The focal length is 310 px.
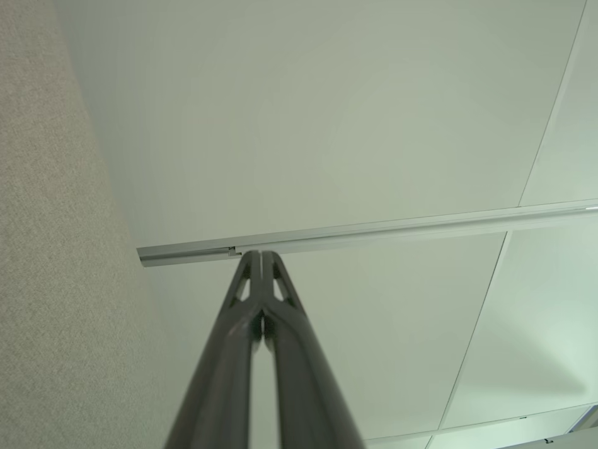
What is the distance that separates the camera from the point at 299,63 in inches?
21.53

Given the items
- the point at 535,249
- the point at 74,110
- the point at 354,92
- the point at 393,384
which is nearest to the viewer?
the point at 74,110

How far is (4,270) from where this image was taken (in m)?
0.180

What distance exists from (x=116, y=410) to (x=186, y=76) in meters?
0.511

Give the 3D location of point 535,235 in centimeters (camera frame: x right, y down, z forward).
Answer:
(58.3, 2.7, 81.7)

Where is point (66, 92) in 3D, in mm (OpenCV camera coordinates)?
(-232, -132, 281)

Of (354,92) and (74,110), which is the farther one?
(354,92)

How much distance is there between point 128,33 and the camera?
1.584ft

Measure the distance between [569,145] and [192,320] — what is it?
3.139 ft

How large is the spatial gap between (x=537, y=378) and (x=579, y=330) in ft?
0.768

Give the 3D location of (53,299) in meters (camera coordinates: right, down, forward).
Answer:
(-0.193, 0.060, 0.225)

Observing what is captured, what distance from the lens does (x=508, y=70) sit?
1.967ft

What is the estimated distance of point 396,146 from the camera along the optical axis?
2.112 ft

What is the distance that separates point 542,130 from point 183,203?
2.496 feet

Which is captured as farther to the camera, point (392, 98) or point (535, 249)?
point (535, 249)

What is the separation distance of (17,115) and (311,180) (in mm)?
510

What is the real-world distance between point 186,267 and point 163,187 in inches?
8.02

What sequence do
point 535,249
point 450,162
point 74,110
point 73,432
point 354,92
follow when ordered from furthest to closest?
1. point 535,249
2. point 450,162
3. point 354,92
4. point 74,110
5. point 73,432

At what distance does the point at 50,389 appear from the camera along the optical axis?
0.210 metres

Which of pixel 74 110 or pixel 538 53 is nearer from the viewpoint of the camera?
pixel 74 110

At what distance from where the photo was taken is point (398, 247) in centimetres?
78.4

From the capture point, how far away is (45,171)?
9.15 inches

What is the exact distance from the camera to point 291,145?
616 millimetres
